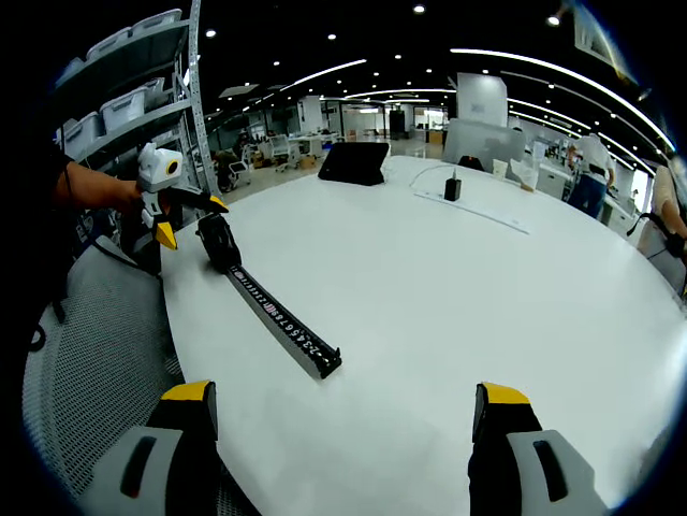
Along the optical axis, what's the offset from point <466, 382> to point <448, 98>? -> Looks like 12.8ft.
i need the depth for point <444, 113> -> I'd say 14.0ft.
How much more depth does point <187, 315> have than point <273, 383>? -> Around 0.2ft, I think.
